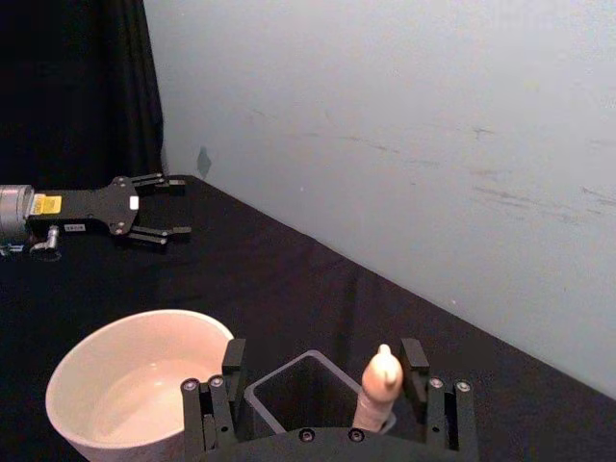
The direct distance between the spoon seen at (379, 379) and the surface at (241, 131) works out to 62.7 cm.
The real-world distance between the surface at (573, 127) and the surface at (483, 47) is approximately 11.2 cm.
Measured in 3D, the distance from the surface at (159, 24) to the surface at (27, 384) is 79.0 cm.
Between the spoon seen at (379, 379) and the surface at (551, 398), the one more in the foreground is the spoon seen at (379, 379).
